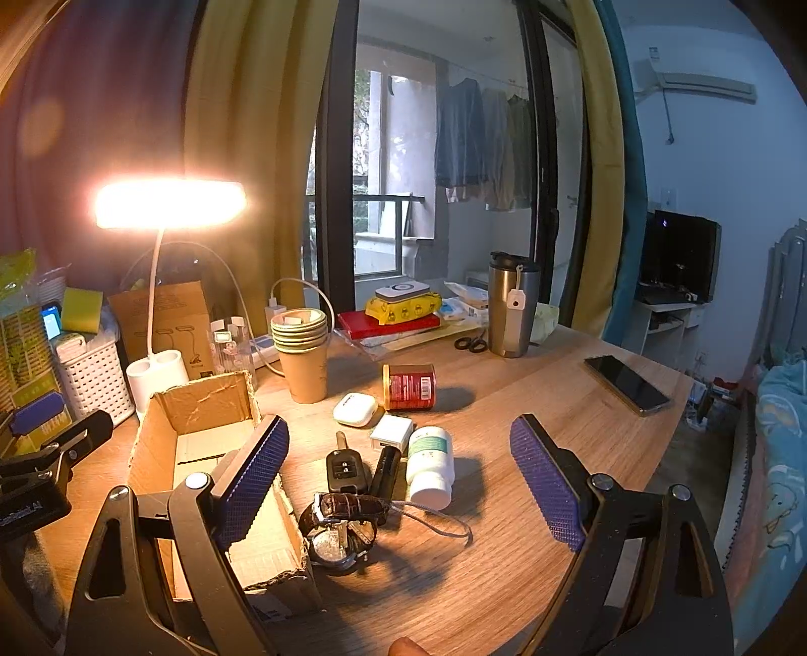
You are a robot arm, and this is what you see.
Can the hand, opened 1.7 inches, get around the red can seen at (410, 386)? No
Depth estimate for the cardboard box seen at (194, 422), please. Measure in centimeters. Approximately 30.1 centimeters.
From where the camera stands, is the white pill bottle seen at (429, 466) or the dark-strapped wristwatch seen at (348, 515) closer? The dark-strapped wristwatch is closest.
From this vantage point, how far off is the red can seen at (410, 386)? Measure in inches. I'd estimate 13.9 inches.
